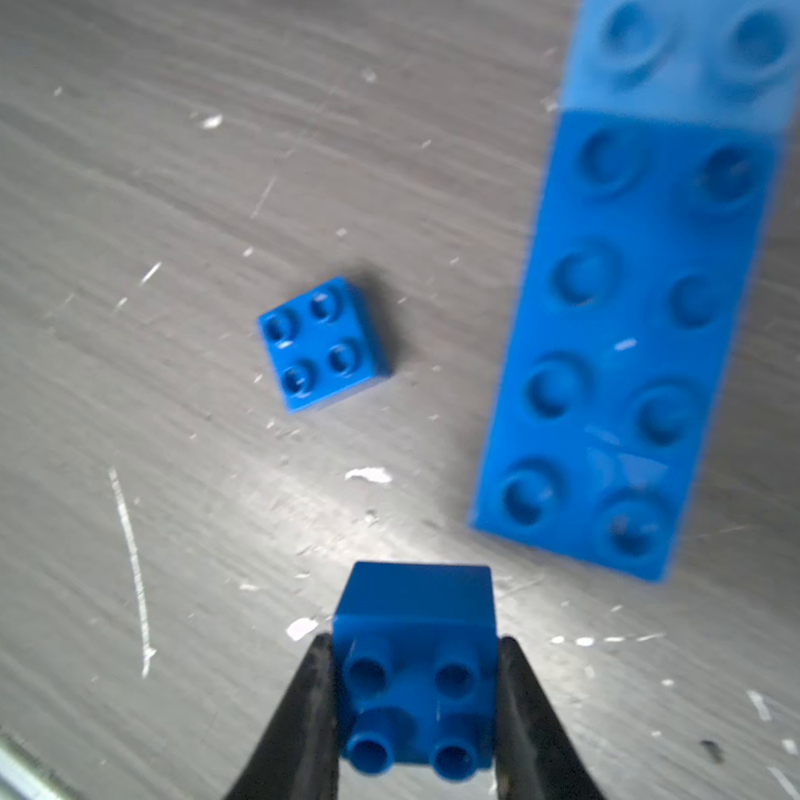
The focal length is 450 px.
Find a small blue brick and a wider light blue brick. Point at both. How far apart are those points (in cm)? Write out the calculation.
Small blue brick: at (416, 637), depth ≈ 8.2 cm
Wider light blue brick: at (701, 62), depth ≈ 6.2 cm
Gap in the image plane ≈ 9.4 cm
Depth gap = 8.2 - 6.2 = 2.0 cm
Straight-line distance = √(gap in the image plane² + depth gap²) = √(9.4² + 2.0²) = 9.6 cm
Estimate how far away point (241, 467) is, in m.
0.17
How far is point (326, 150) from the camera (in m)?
0.15
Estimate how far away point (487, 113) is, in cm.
14.3
